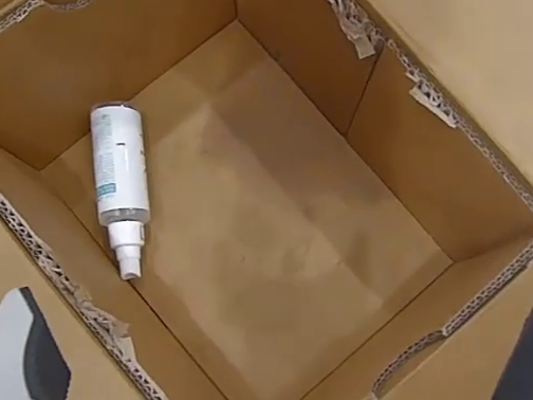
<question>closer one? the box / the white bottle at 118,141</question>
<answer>The box is nearer.</answer>
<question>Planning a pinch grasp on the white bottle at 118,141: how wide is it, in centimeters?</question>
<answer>3.9 centimetres or so.</answer>
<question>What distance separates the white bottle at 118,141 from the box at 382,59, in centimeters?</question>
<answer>Estimated: 21.4 centimetres.</answer>
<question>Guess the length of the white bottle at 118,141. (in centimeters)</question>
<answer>That's around 13.9 centimetres.</answer>
